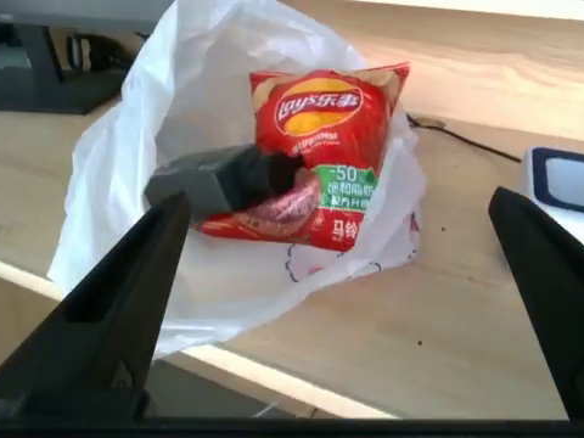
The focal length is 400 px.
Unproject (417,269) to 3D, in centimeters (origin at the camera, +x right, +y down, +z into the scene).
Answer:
(9.9, 4.0, 30.8)

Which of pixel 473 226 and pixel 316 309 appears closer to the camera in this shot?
pixel 316 309

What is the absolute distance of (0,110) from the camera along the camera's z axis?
59.7 cm

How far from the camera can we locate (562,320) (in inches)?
3.43

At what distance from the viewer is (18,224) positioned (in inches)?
14.91

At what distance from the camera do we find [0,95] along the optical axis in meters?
0.623

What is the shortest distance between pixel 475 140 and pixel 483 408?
1.328 feet

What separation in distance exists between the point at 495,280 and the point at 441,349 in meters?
0.088

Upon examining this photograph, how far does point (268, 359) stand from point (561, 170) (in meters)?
0.282

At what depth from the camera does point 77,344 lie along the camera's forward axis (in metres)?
0.071

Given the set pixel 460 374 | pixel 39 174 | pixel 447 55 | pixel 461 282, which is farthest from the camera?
pixel 447 55

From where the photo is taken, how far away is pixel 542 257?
3.77 inches

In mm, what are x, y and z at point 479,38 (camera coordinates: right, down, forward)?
(260, -251, 532)

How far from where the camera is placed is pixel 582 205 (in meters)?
0.286

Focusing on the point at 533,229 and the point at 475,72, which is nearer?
the point at 533,229

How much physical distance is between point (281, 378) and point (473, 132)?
466 mm

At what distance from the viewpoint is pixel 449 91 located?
58.3cm

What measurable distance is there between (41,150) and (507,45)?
617 millimetres

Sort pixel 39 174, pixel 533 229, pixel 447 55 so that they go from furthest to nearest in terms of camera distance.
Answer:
pixel 447 55 → pixel 39 174 → pixel 533 229

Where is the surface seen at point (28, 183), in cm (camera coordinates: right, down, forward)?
(-27.9, -3.8, 43.3)

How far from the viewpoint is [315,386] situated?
0.228m

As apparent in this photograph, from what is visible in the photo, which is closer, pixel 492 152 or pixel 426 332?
pixel 426 332

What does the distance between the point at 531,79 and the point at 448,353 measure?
46.1cm
